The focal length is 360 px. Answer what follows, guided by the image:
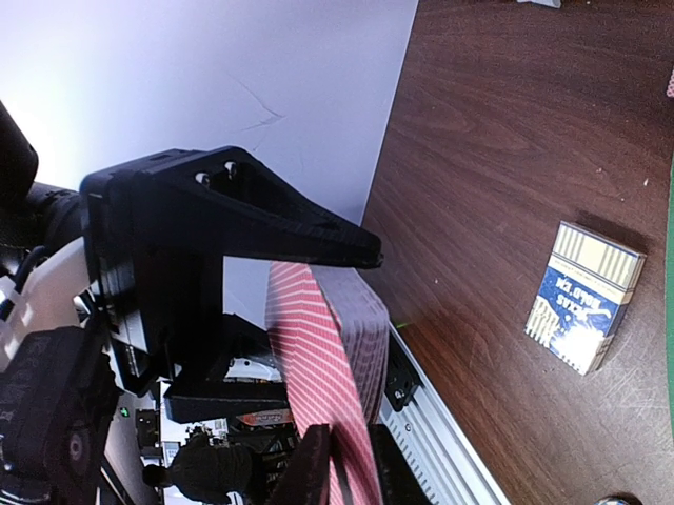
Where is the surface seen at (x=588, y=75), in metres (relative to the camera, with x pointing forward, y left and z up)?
(0.205, -0.187, 0.133)

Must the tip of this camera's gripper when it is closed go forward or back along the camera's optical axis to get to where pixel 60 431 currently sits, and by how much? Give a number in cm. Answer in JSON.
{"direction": "back", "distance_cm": 3.5}

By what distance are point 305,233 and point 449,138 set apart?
1.023ft

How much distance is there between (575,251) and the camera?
21.0cm

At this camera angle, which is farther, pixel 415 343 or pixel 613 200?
pixel 415 343

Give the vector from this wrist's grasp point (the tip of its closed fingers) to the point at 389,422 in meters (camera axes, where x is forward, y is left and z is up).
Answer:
(0.364, -0.064, -0.186)

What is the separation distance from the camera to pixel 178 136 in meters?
0.46

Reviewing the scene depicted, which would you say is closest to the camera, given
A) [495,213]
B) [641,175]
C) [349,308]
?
[349,308]

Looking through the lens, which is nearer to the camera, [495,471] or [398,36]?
[495,471]

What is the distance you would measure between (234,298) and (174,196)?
22.60 inches

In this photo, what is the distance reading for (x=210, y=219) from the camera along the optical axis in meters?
0.10

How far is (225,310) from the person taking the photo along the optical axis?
645 millimetres

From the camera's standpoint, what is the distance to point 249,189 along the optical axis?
0.456 ft

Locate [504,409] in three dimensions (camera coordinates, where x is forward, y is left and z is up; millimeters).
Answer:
(280, -148, -146)

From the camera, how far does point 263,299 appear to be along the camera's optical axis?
25.97 inches

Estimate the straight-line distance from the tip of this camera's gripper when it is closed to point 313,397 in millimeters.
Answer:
21

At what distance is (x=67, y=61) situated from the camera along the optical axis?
0.34 m

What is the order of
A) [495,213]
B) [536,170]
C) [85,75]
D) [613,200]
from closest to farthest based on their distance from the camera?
1. [613,200]
2. [536,170]
3. [495,213]
4. [85,75]

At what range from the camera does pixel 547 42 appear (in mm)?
234

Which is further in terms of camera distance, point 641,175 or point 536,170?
point 536,170

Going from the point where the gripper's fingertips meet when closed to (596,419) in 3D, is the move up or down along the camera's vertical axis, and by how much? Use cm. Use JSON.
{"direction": "down", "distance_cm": 6.9}

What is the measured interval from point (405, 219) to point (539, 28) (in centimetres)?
27.5

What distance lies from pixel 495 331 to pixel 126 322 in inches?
11.57

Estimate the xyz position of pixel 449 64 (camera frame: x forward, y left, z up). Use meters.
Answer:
(0.357, -0.122, 0.211)

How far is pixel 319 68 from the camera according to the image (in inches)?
18.41

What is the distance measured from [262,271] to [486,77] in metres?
0.48

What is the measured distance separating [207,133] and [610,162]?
1.592 ft
